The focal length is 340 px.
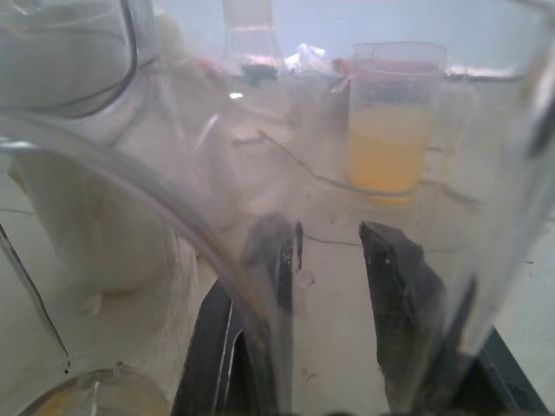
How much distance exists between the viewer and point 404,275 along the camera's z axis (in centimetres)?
7.1

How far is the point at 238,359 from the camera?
0.203 ft

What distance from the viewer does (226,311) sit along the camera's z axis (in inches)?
2.65

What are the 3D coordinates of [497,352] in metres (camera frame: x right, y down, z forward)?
(0.042, 0.027, 0.063)

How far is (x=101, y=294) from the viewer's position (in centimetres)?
16.4

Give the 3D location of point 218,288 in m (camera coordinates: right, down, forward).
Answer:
(-0.012, 0.017, 0.073)

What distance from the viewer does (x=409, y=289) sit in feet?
0.222

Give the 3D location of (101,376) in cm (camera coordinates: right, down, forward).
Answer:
(-6.9, 6.7, 13.3)

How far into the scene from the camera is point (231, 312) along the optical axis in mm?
67

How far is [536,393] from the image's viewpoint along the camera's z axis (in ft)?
0.190

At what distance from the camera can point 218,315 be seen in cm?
6.7

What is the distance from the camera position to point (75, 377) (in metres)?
0.135
